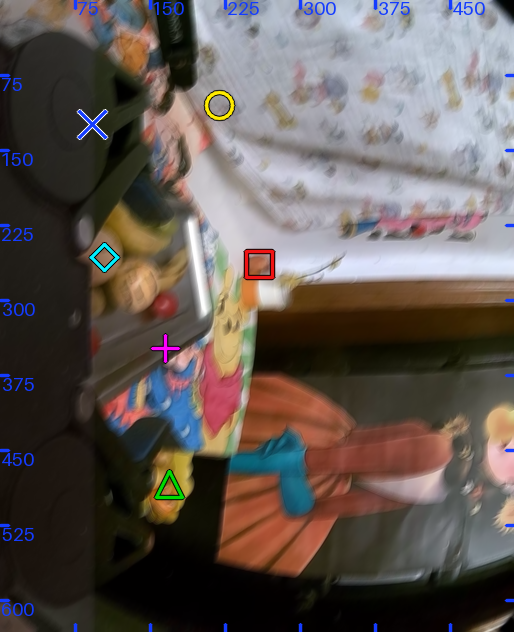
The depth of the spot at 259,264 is 70.1cm.
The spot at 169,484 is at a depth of 63.7cm.
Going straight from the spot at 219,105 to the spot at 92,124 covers 44.7cm.
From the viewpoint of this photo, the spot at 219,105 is 38.2cm away.
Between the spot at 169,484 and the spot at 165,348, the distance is 47.5cm.
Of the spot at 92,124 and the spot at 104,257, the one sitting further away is the spot at 104,257.
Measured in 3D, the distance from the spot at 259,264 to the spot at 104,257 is 51.3cm.
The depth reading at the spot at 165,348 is 35.7cm.
